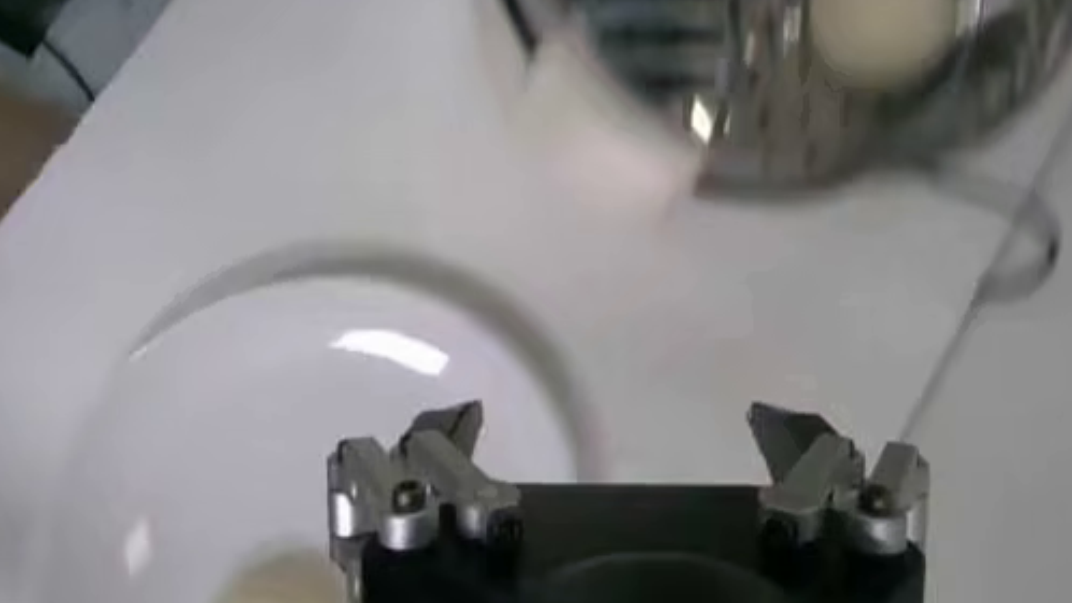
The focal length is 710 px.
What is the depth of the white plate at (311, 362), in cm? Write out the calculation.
Real size ~ 16.3 cm
Edge pixels: (211, 307), (314, 549)
Apparent size = sqrt((314 - 211)**2 + (549 - 307)**2) = 263 px
Distance = focal length * real size / apparent size = 710 * 16.3 / 263 = 44.0 cm
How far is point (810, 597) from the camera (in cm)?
13.0
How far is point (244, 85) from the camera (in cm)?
44.3
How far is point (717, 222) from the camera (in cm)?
51.0
